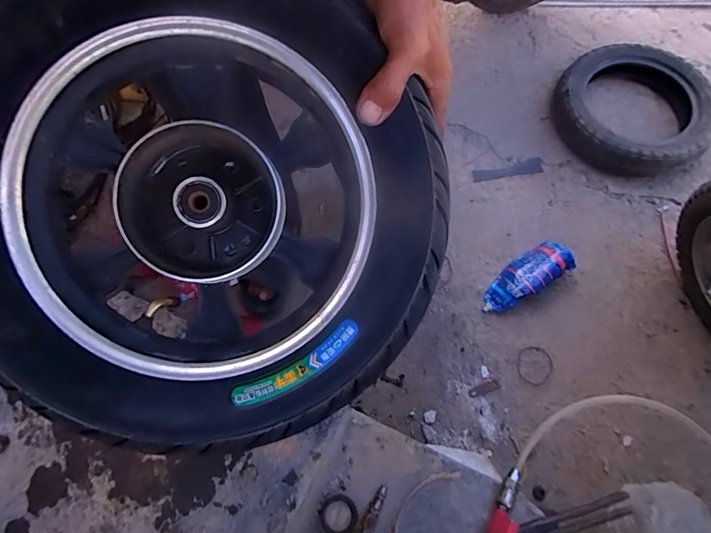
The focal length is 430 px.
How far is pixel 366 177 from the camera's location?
13.20 inches

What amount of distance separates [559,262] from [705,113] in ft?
1.903

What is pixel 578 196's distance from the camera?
3.483 ft

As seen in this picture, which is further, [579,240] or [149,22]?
[579,240]

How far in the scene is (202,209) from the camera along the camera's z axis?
0.328 meters

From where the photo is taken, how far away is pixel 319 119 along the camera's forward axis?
0.349 m

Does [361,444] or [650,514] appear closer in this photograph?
[361,444]

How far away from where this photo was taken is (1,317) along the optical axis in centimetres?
29.8

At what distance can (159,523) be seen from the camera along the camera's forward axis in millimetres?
471

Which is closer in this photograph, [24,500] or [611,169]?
[24,500]

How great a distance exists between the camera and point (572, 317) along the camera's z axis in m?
0.937

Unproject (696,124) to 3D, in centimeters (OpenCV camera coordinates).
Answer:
(86.2, -35.9, 107.4)

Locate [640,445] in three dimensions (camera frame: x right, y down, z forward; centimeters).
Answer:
(55.9, 35.1, 83.2)

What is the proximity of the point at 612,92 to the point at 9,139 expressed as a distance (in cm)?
134.2

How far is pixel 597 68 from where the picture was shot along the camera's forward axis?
1088 mm

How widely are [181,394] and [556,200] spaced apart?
999 mm

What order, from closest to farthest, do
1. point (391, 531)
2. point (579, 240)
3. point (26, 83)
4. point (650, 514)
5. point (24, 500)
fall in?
point (26, 83) < point (24, 500) < point (391, 531) < point (650, 514) < point (579, 240)

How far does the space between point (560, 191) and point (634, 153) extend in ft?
0.574

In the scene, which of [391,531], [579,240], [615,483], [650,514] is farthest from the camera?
[579,240]

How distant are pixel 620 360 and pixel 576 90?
667 millimetres

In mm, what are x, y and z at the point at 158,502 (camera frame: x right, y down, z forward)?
(-222, 266, 480)

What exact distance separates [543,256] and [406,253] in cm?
71.4

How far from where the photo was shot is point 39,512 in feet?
1.573
